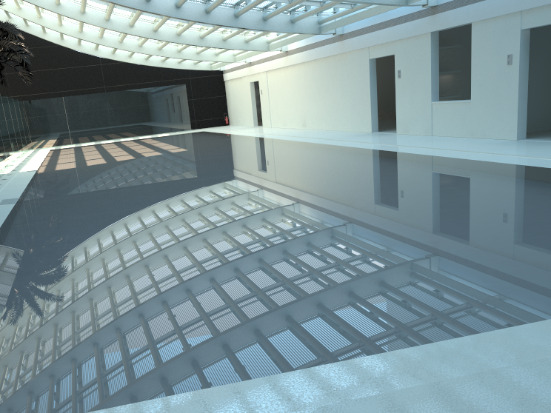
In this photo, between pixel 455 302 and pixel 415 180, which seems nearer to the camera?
pixel 455 302

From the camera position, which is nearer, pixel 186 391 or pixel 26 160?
pixel 186 391

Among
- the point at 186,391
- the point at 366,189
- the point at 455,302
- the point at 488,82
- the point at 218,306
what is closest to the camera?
the point at 186,391

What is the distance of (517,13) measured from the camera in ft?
48.5

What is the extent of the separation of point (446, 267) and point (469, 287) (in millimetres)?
622

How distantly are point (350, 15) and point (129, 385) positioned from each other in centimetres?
2049

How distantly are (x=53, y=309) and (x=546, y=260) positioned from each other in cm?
426

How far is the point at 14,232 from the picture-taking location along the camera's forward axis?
9.82 meters

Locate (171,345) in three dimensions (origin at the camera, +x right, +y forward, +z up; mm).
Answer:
(-722, 4374, -957)

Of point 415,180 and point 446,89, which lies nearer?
point 415,180

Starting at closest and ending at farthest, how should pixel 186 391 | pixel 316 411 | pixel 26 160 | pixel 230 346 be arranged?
pixel 316 411, pixel 186 391, pixel 230 346, pixel 26 160

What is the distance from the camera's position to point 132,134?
127ft

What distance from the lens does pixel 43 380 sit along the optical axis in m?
3.94

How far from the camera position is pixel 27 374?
4.05m

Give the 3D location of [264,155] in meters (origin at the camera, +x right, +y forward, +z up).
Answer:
(-0.34, 18.66, 1.40)

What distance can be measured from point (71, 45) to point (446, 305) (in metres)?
37.0

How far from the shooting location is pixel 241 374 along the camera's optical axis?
148 inches

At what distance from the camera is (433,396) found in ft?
10.5

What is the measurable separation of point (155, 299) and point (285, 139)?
18.8 m

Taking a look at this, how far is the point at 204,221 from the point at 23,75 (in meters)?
32.7

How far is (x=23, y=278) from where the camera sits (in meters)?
6.74

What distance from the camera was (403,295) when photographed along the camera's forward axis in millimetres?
5017

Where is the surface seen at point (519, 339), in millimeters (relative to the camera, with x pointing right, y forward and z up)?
(1484, 3933, -809)
